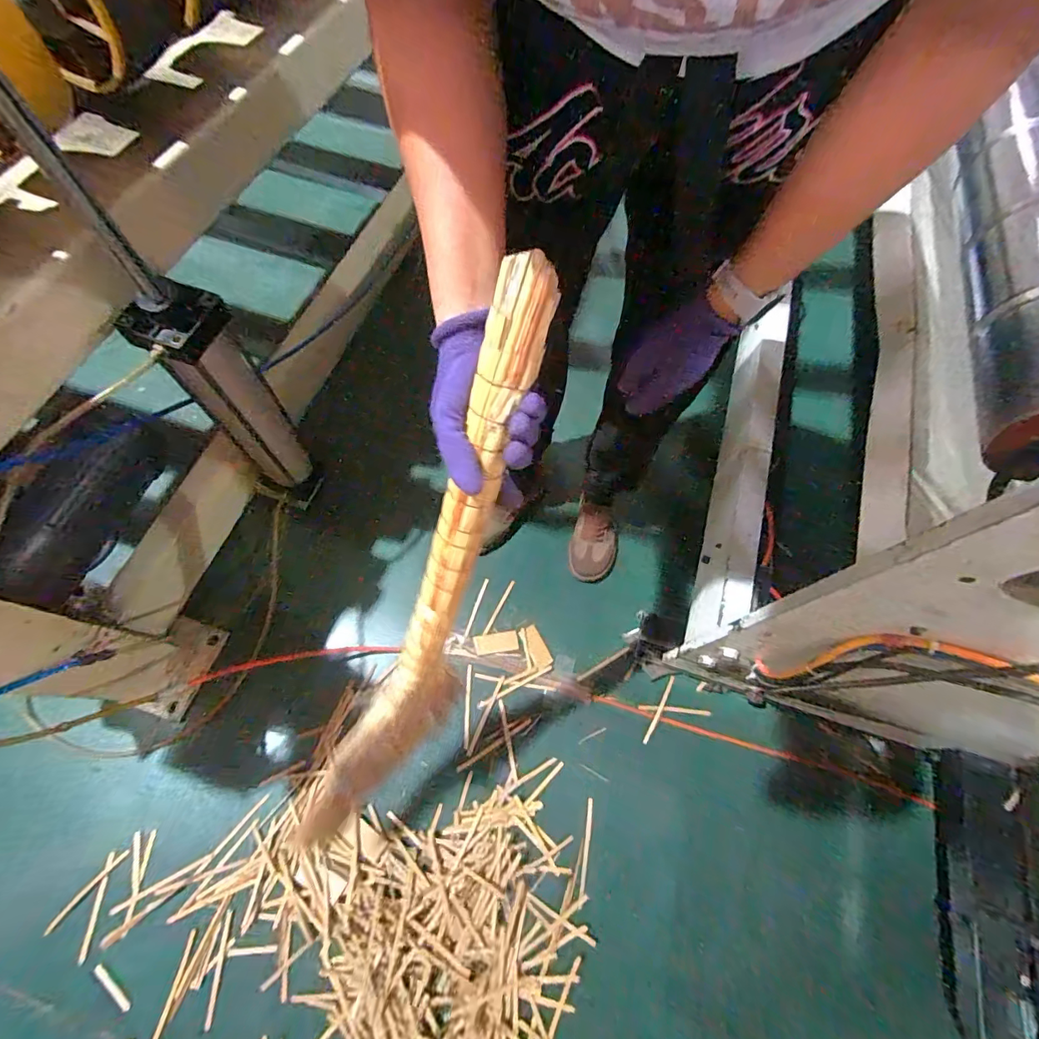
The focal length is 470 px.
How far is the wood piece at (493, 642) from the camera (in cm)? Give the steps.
Opposite edges: (473, 645), (519, 640)
Actual size ≈ 9.5 cm
Size in pixels = √((519 - 473)² + (645 - 640)²) = 46 px
Distance = focal length · actual size / size in pixels = 470 · 9.5 / 46 = 97.1 cm
